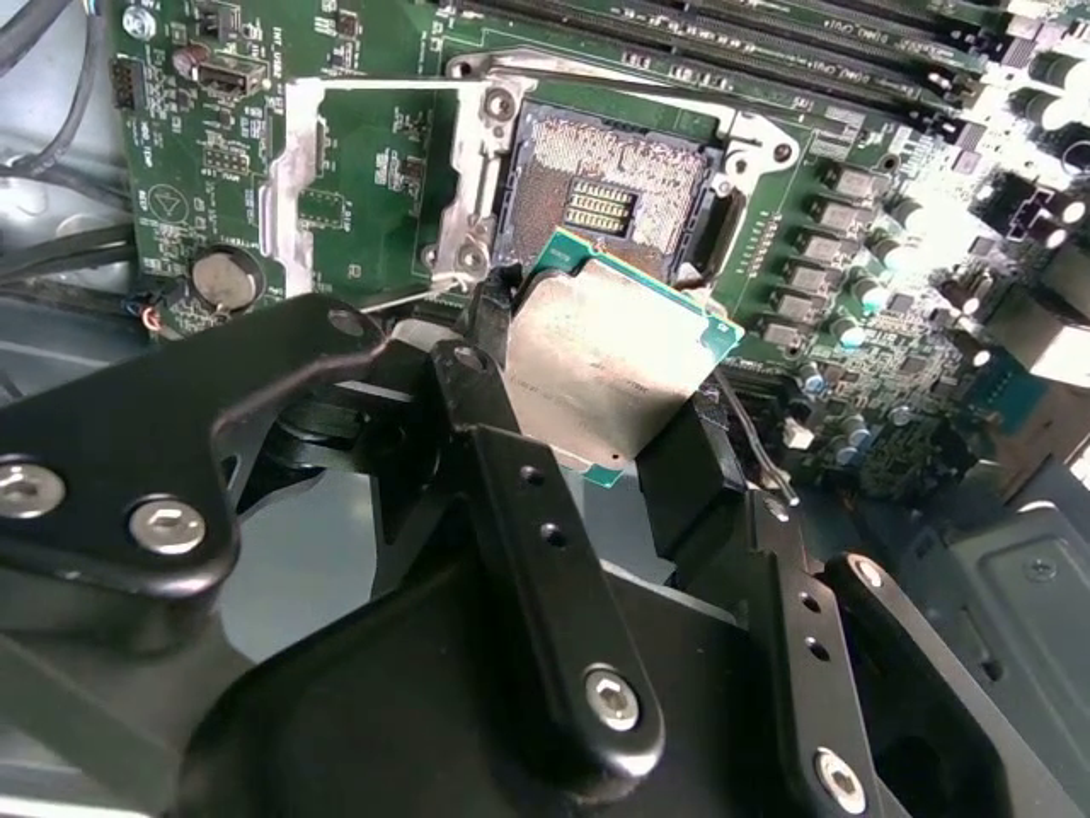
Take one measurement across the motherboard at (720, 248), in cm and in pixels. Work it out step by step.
Real span ≈ 29.4 cm
Edges: (140, 248), (1077, 248)
Span in pixels = 1077 - 140 = 937 px
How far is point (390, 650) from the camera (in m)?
0.068
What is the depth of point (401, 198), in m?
0.206
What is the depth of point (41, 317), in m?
0.244
